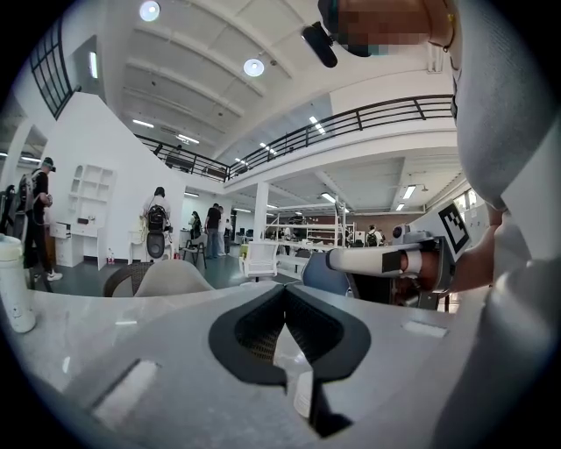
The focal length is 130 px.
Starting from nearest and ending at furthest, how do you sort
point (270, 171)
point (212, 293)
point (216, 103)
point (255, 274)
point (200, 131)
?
1. point (212, 293)
2. point (255, 274)
3. point (270, 171)
4. point (216, 103)
5. point (200, 131)

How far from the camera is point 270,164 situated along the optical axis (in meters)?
3.277

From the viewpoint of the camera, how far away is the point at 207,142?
20.233 ft

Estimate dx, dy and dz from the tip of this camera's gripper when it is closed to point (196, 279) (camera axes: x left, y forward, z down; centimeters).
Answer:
(47.1, 49.7, 26.8)

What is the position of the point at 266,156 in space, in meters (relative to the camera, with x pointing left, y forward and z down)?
(0.493, 3.917, -1.994)

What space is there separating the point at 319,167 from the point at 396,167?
6.177 ft

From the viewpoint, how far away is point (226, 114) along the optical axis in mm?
4788

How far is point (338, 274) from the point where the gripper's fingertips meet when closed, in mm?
1078

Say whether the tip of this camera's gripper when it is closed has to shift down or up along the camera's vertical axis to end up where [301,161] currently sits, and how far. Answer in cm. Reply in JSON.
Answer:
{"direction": "up", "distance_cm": 132.9}

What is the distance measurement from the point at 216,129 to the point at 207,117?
31.99 inches

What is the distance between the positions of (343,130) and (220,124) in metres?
5.932

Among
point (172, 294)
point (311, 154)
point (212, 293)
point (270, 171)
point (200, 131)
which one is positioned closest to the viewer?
point (212, 293)

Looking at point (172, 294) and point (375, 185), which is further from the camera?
point (375, 185)

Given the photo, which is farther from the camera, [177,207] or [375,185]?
[375,185]

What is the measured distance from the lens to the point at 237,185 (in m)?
4.301

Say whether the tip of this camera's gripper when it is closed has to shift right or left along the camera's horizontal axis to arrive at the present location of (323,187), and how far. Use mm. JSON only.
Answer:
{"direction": "right", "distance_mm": 1337}

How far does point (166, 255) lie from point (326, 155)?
12.543ft

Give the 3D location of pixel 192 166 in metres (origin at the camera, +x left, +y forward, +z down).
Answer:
(3.398, 4.234, -2.026)

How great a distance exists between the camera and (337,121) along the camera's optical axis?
8.418 feet

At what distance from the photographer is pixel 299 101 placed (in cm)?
322.3

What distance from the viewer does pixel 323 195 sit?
4.088 meters

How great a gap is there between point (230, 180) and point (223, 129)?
3.498 meters

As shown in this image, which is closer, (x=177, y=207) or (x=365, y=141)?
(x=365, y=141)

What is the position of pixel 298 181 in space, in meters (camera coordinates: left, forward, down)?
(-0.498, 4.052, -1.221)

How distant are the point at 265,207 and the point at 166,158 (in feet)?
13.539

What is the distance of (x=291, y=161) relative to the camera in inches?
114.82

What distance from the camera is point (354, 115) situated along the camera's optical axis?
7.373ft
